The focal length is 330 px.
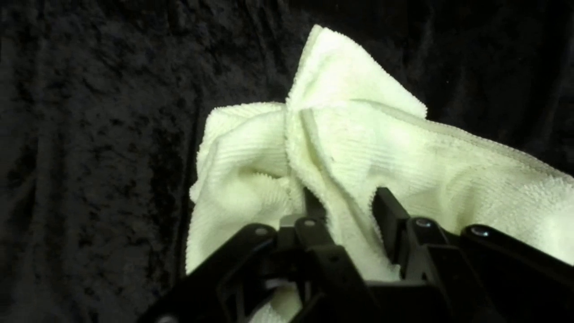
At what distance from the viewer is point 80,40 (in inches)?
7.74

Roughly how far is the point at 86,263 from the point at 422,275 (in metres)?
0.204

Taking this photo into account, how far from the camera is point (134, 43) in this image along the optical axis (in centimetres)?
19.8

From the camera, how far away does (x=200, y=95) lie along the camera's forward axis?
0.202 metres

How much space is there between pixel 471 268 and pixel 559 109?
6.82 inches

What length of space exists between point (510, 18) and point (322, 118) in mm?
146

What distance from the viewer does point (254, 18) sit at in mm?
198

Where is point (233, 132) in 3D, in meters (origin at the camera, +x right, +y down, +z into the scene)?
(-0.025, -0.014, 0.147)

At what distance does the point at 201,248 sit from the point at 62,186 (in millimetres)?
122

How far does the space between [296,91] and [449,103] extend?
110 mm

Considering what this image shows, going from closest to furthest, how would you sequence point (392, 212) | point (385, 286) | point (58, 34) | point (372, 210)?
point (385, 286), point (392, 212), point (372, 210), point (58, 34)

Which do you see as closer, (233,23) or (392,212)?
(392,212)

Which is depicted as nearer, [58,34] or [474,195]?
[474,195]

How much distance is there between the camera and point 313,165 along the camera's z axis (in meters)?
0.149

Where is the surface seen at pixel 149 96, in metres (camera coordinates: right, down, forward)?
(-0.085, -0.041, 0.201)

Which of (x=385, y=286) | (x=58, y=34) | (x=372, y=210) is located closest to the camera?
(x=385, y=286)

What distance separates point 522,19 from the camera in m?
0.200

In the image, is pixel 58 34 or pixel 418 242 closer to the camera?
pixel 418 242

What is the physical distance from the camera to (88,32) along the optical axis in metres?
0.196

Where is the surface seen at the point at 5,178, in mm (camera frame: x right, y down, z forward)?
(-173, 9, 202)

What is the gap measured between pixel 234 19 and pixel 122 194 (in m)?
0.128

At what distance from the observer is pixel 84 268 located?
0.210 m

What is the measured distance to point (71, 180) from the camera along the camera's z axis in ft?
0.670
